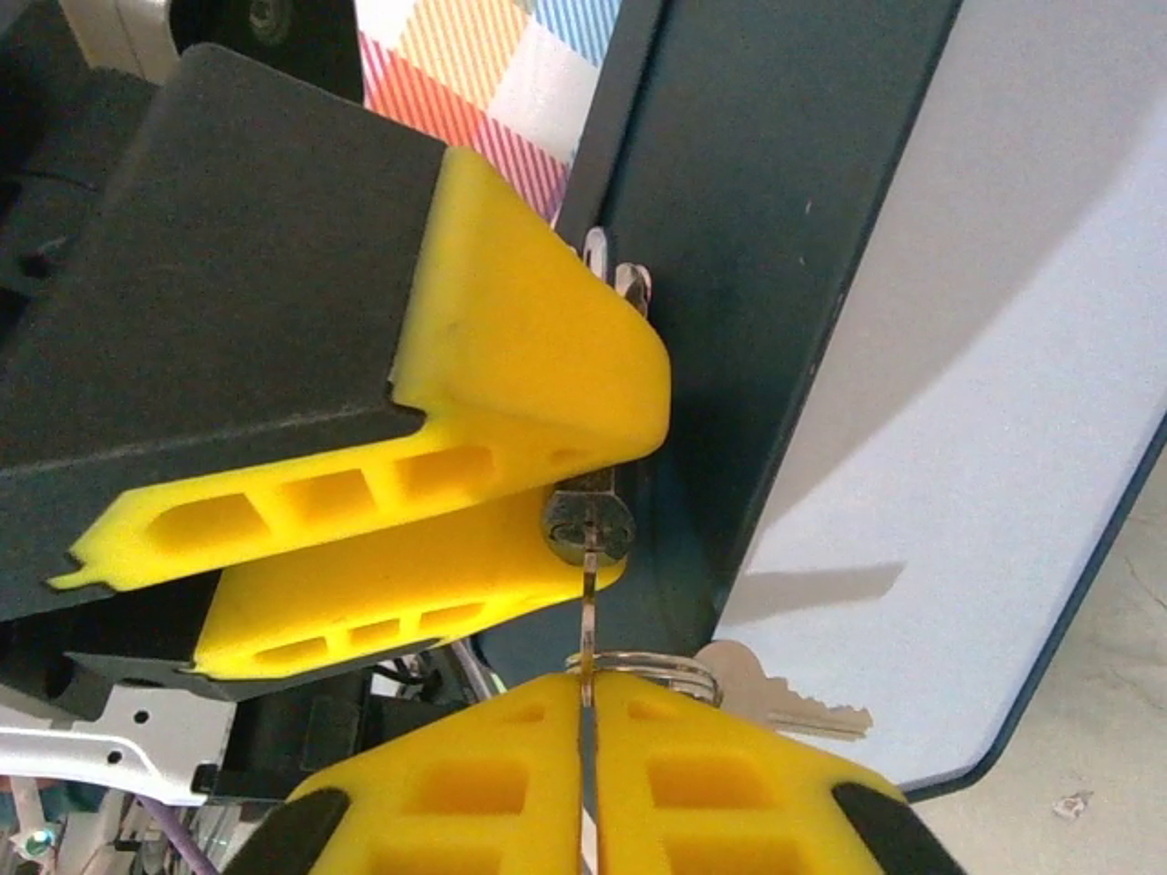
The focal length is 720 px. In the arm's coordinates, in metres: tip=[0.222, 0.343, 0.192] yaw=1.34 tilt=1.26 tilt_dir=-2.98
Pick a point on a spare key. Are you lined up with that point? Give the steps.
Spare key: at (788, 708)
Where the gripper would land if lowered straight down: (586, 710)
Gap right in the image ≈ 0.008 m
Gap up in the image ≈ 0.004 m
Image right, in the arm's axes = (cos(yaw), sin(yaw)) = (cos(1.34), sin(1.34)) = (0.229, 0.973)
Image up, in the arm's axes = (-sin(yaw), cos(yaw)) = (-0.973, 0.229)
Move = gap right × image right + gap up × image up = 0.008 × (0.229, 0.973) + 0.004 × (-0.973, 0.229) = (-0.002, 0.009) m
Goal = tip + move = (0.222, 0.343) + (-0.002, 0.009) = (0.220, 0.352) m
Distance to move = √((-0.002)² + 0.009²) = 0.009 m
Lined up (within 0.02 m)? 0.009 < 0.02, so yes
